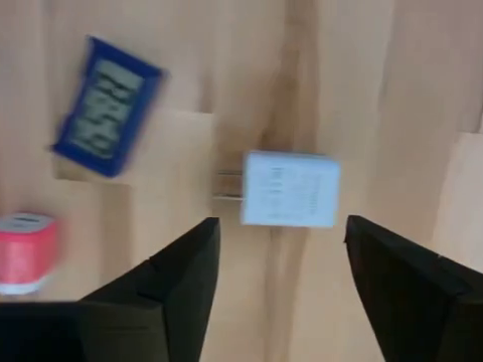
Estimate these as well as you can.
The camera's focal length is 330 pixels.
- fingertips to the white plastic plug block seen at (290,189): 62 millimetres
